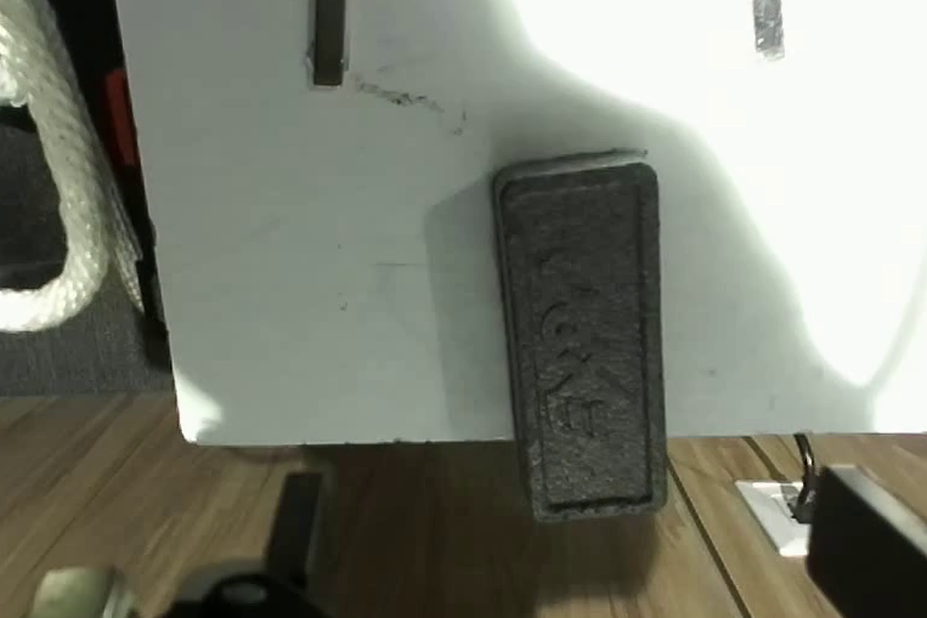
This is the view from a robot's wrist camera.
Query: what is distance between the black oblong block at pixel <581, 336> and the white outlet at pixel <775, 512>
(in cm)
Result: 63.3 cm.
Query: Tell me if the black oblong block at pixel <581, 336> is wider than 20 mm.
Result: Yes.
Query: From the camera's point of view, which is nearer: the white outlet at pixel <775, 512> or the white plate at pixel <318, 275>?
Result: The white plate.
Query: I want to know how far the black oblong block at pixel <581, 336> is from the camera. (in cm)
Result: 30.4 cm.
